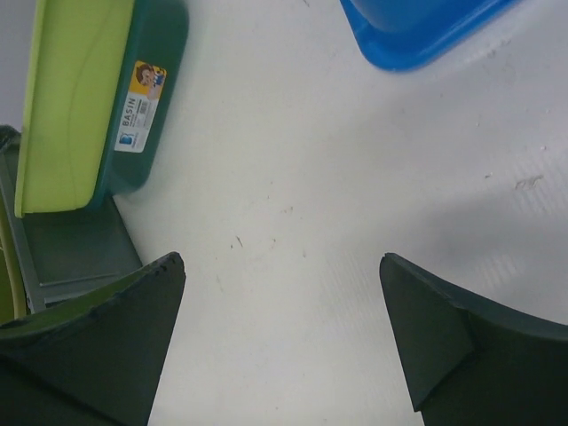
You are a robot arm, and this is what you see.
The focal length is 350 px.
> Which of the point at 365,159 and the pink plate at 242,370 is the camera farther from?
There isn't a pink plate in this view.
> Is the point at 116,80 out past 70 centimeters from the camera? Yes or no?
no
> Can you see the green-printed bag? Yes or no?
no
> Camera distance of the point at 384,99?
about 29.0 centimeters
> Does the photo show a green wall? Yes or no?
no
